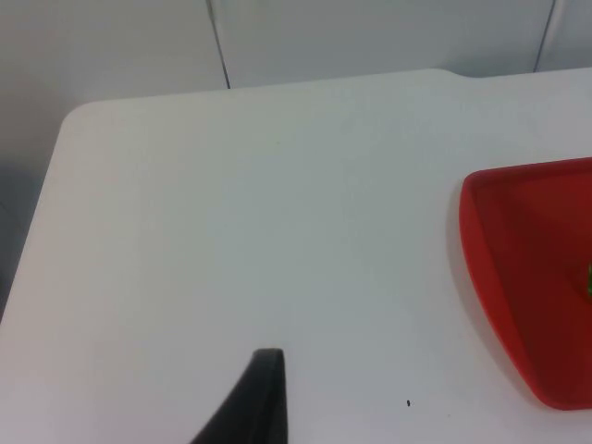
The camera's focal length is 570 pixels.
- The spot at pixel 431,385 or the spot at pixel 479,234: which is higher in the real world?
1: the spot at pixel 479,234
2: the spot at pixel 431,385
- 1
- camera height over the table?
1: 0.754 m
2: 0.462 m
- 2
